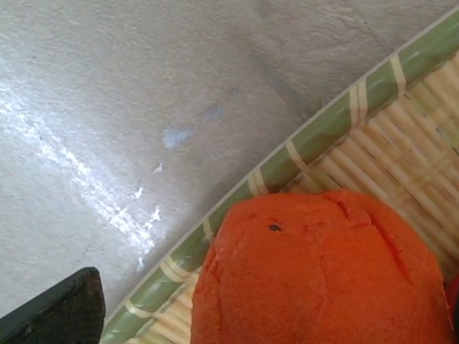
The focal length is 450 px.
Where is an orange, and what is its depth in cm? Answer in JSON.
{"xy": [320, 317], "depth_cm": 7.7}
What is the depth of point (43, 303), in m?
0.076
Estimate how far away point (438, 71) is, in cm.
11.0
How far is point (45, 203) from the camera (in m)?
0.128
